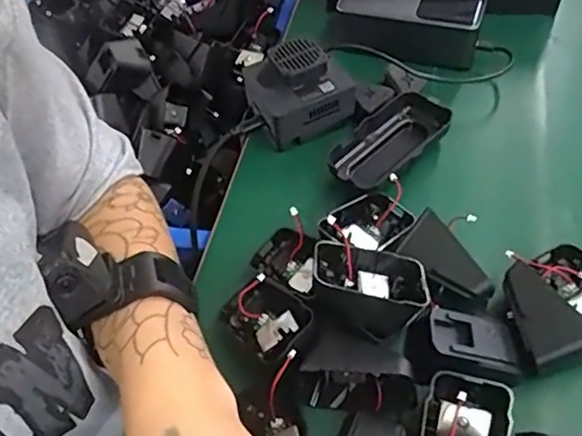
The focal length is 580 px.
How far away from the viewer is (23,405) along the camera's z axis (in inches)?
9.35

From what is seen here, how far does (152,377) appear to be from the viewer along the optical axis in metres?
0.26

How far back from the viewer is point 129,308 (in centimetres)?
29.6

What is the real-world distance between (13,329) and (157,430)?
71 mm

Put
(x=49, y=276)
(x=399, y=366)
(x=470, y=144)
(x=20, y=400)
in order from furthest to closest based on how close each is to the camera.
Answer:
(x=470, y=144)
(x=399, y=366)
(x=49, y=276)
(x=20, y=400)

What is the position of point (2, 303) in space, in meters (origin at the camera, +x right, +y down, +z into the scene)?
(-0.113, 0.033, 0.225)

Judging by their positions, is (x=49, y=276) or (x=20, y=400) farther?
(x=49, y=276)

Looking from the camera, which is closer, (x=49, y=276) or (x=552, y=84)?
(x=49, y=276)

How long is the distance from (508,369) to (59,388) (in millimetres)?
258

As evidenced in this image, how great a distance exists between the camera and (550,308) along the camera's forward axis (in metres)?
0.36

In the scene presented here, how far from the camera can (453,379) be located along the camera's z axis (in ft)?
1.09

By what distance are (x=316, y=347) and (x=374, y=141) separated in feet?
0.67

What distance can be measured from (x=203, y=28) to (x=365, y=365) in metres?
0.41

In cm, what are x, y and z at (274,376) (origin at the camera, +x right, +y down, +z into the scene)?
(-1.0, 9.5, 35.2)

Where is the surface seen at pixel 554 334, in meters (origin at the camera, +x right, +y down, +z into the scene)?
(0.157, 0.069, 0.350)

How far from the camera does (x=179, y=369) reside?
26.4 centimetres

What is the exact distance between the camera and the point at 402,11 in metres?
0.52

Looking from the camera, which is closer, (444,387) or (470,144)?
(444,387)

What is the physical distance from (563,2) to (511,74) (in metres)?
0.08

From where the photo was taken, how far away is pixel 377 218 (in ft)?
1.45

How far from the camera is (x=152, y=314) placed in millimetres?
291

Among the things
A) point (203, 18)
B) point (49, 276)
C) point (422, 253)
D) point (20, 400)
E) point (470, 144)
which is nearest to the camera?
point (20, 400)

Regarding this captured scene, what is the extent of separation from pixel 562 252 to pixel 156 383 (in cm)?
29.1
